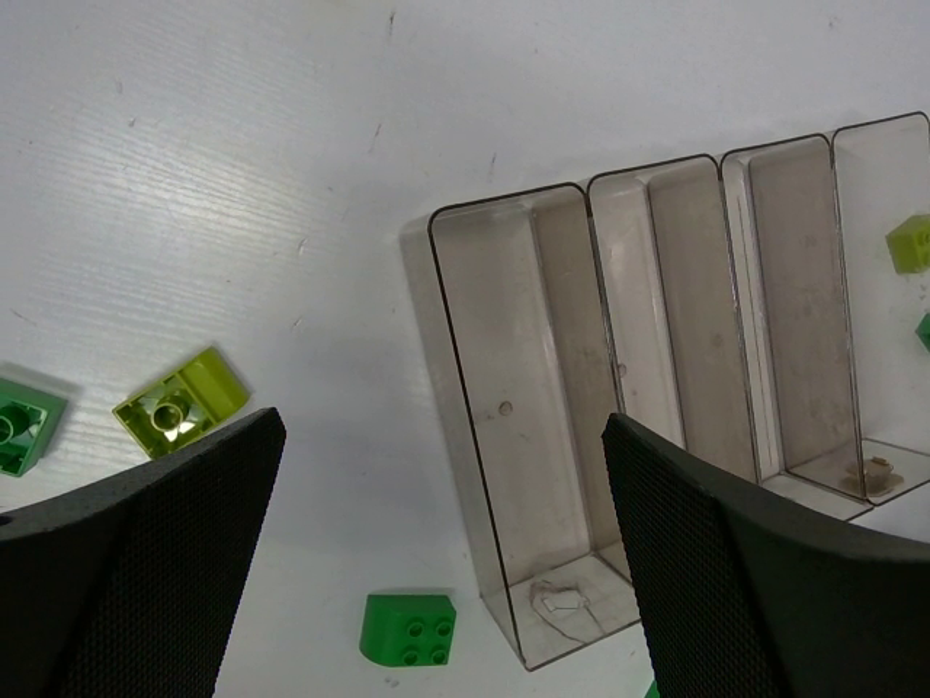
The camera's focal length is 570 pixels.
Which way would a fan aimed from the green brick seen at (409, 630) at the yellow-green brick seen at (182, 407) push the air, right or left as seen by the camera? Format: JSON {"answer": "left"}
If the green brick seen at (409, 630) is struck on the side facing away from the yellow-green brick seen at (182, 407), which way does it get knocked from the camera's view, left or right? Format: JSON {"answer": "left"}
